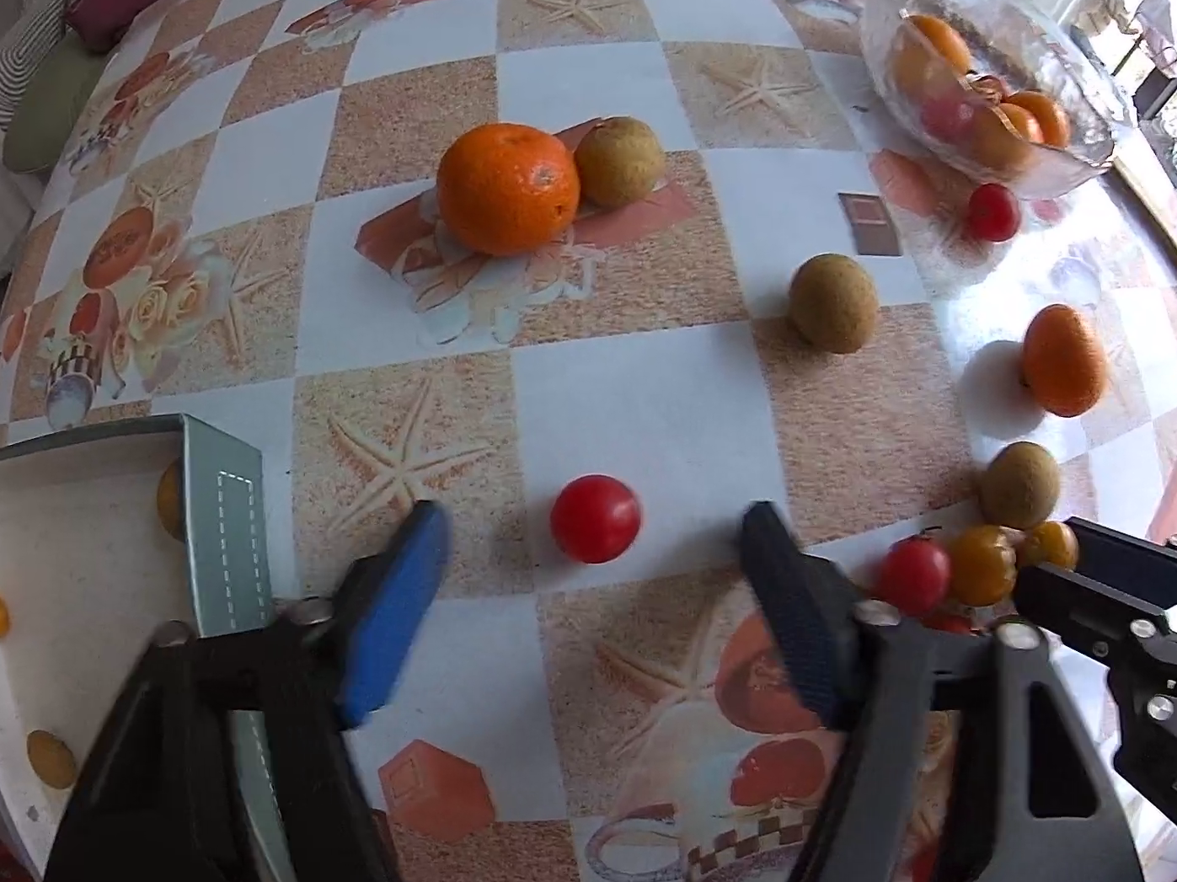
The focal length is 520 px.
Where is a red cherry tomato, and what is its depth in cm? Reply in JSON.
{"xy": [595, 520], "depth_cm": 10.7}
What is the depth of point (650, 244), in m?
0.148
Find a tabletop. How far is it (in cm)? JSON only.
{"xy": [673, 404], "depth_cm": 13.2}
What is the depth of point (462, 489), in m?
0.125
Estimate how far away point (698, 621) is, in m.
0.114
